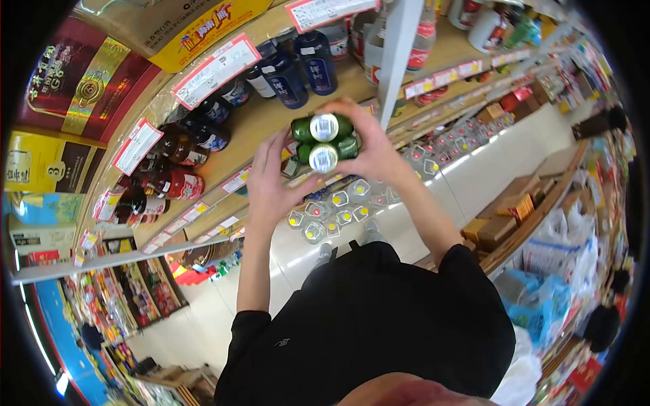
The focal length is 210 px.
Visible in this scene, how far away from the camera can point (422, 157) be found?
4.246 feet

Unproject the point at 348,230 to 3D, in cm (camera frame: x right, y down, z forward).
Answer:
(18.4, 16.2, 149.9)

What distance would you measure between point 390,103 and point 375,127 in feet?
0.709

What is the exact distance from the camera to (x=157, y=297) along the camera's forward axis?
1725 millimetres

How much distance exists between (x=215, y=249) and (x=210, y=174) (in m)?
0.791

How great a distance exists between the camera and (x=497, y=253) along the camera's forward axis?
0.825 metres

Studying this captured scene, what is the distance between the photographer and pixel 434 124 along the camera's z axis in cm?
93.9

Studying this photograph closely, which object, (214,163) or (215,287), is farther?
(215,287)

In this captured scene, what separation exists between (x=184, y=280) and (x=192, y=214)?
4.241ft

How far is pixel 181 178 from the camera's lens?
0.376m

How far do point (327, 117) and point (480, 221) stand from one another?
1.708 m

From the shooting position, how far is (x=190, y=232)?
0.809 metres

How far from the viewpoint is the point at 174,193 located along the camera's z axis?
0.380 metres

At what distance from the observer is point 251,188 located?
13.50 inches

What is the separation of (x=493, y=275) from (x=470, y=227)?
29.00 inches

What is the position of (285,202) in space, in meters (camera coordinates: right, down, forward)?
(-0.062, -0.010, 0.350)

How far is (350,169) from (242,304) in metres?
0.353

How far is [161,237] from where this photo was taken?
50.1 cm

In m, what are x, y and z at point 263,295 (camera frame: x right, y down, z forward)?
(-0.130, 0.193, 0.417)
